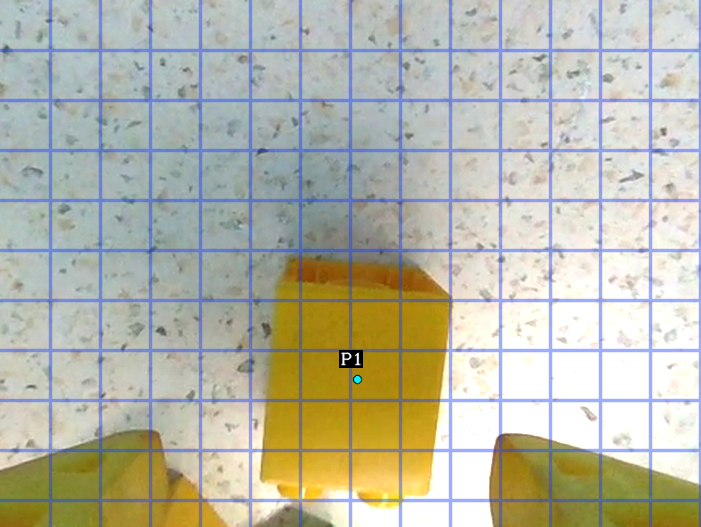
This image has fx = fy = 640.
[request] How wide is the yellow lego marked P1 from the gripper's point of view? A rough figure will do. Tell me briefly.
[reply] 3cm, roughly.
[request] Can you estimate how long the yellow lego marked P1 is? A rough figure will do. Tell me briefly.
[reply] 5cm.
